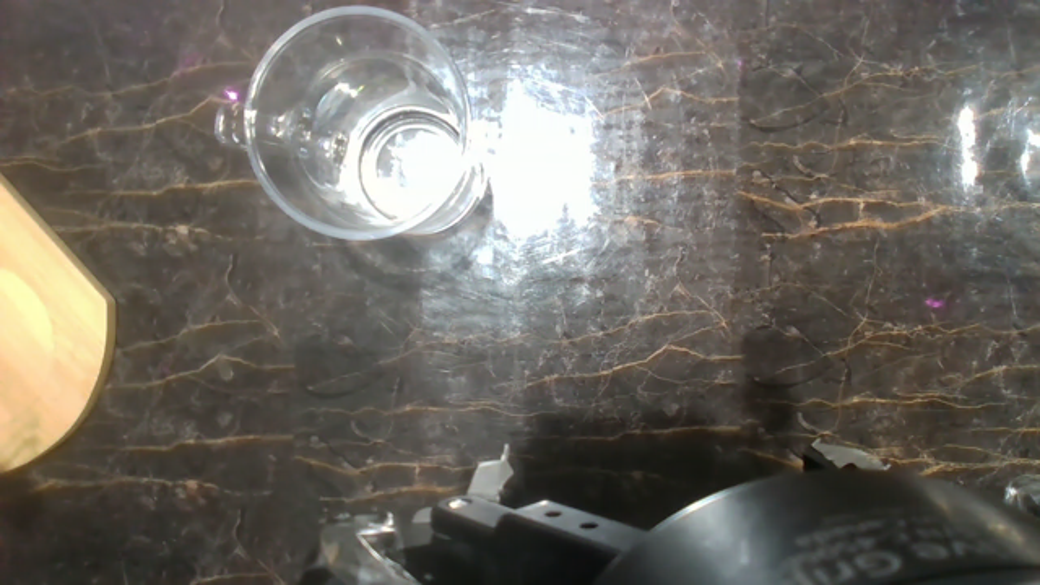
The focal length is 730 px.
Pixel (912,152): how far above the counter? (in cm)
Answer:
Relative to the counter, the height of pixel (912,152) is 0.0 centimeters.
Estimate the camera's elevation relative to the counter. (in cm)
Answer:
The lens's height over the counter is 41.7 centimeters.
